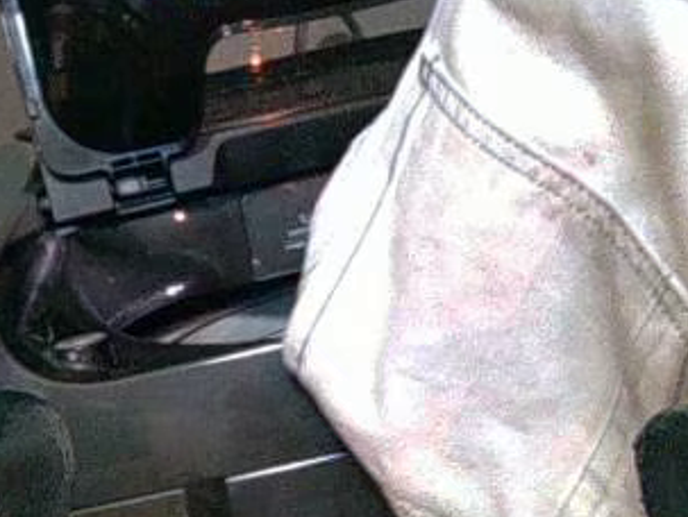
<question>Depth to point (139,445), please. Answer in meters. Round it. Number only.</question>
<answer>0.37</answer>
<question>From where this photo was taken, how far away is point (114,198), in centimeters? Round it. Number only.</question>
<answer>72</answer>
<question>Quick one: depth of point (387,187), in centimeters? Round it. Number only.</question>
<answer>30</answer>
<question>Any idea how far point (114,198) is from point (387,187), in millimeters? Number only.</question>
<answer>464</answer>
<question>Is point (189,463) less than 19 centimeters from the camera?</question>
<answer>No.</answer>
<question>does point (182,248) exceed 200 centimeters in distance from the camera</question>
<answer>No.</answer>
